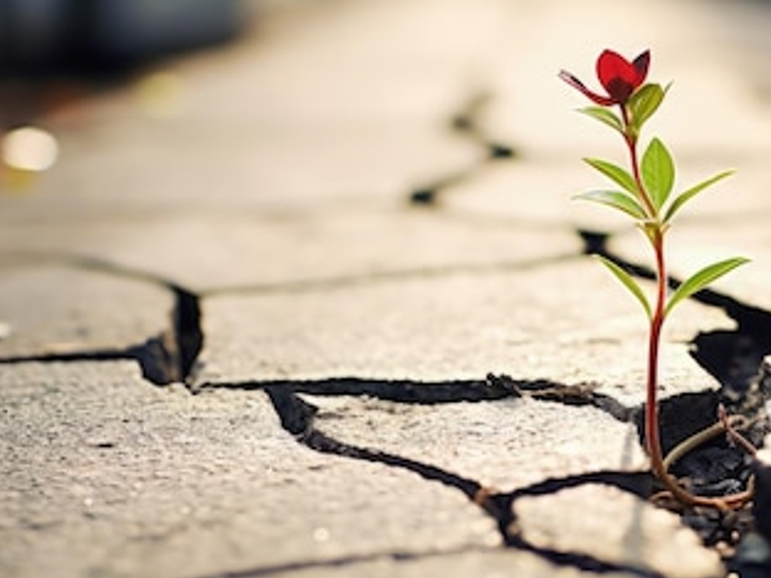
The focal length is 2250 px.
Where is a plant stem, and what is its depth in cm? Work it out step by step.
Position in the image: (656, 342)
Edges: (621, 104), (685, 505)
Size in pixels = √((685 - 621)² + (505 - 104)²) = 406 px
Real size ≈ 10.2 cm
Distance from the camera = focal length × real size / size in pixels = 2250 × 10.2 / 406 = 56.5 cm
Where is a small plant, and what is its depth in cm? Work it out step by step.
Position in the image: (651, 221)
Edges: (616, 53), (695, 502)
Size in pixels = √((695 - 616)² + (502 - 53)²) = 456 px
Real size ≈ 11.3 cm
Distance from the camera = focal length × real size / size in pixels = 2250 × 11.3 / 456 = 55.8 cm
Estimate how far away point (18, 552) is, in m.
0.529
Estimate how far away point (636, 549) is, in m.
0.528
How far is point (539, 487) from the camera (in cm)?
56.0
